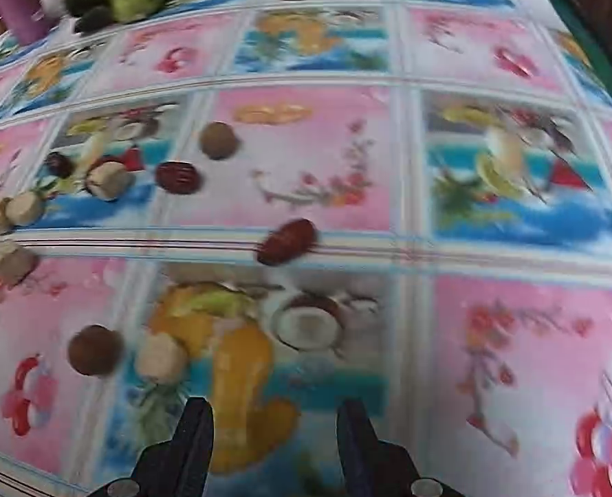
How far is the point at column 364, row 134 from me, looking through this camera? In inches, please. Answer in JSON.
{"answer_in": 10.3}
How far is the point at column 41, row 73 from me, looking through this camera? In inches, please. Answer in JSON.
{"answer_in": 15.6}
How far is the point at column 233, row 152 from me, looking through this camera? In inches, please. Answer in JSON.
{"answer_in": 10.4}
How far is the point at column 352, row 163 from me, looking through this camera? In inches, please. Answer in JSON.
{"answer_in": 9.8}
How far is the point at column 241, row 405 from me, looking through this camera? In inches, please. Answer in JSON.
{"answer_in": 6.9}
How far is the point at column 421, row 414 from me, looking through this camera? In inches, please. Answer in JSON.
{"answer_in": 6.5}
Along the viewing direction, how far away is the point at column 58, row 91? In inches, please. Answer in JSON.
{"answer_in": 14.1}
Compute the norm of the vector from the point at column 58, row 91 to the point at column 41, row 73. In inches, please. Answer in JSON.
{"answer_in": 3.3}
